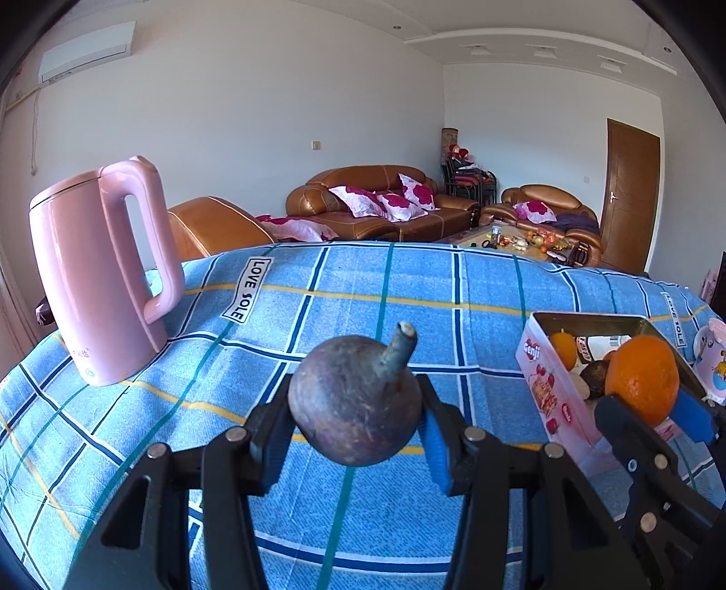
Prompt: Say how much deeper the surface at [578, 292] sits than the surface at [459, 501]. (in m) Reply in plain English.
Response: Roughly 0.13 meters farther from the camera.

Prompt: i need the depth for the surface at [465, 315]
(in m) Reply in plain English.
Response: The surface at [465, 315] sits about 0.27 meters away.

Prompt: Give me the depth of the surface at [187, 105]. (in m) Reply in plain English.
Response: Estimated at 1.37 meters.

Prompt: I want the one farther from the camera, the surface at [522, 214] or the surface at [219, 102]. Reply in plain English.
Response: The surface at [522, 214].

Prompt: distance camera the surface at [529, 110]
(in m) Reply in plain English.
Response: It's about 2.58 meters away.

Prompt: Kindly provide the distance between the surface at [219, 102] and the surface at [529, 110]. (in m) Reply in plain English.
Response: Best guess: 3.89 meters.

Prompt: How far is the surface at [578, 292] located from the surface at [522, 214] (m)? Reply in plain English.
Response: Roughly 3.15 meters.

